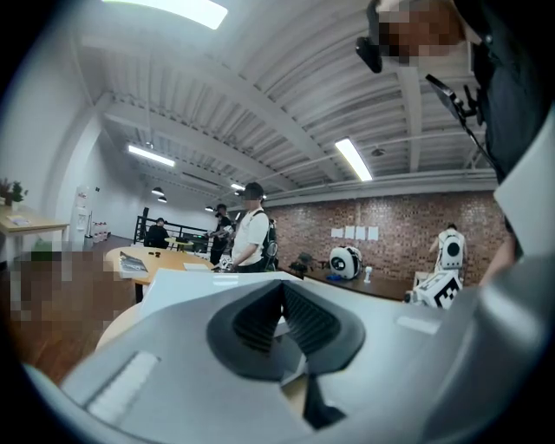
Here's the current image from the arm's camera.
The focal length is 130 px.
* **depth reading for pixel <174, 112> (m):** 1.5
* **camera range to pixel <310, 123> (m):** 1.7
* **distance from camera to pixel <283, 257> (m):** 4.0
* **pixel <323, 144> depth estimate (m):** 2.1
